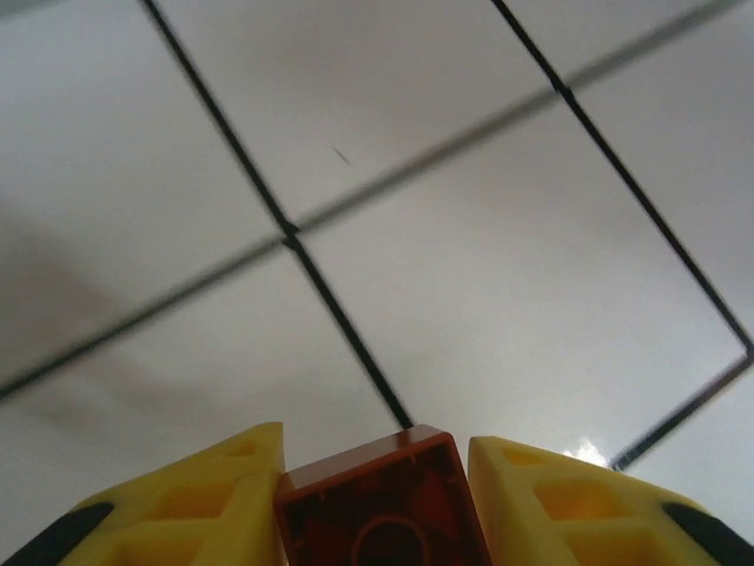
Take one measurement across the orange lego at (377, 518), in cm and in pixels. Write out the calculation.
Real size ≈ 3.2 cm
Edge pixels: (283, 547), (469, 491)
Size in the image = sqrt((469 - 283)^2 + (547 - 491)^2) = 194 px
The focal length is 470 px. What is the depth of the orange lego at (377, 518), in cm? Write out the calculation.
Depth = focal length * real size / size in the image = 470 * 3.2 / 194 = 7.8 cm
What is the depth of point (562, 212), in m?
0.140
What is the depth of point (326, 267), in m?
0.128
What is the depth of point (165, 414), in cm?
11.5
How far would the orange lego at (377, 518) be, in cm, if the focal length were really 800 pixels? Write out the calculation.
Depth = focal length * real size / size in the image = 800 * 3.2 / 194 = 13.2 cm
